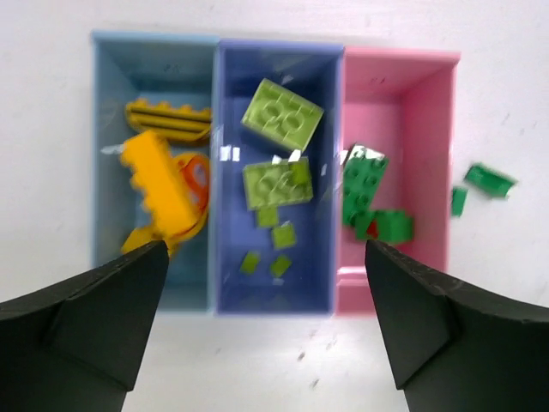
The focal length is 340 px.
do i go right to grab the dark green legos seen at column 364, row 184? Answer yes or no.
yes

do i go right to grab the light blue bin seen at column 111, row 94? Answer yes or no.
no

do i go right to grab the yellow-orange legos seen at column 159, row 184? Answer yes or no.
no

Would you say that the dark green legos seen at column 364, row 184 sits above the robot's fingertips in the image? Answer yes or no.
yes

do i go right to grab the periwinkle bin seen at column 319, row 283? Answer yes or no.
yes

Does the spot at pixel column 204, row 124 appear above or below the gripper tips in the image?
above

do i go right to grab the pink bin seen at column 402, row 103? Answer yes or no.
yes

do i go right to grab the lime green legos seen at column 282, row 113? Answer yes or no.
yes

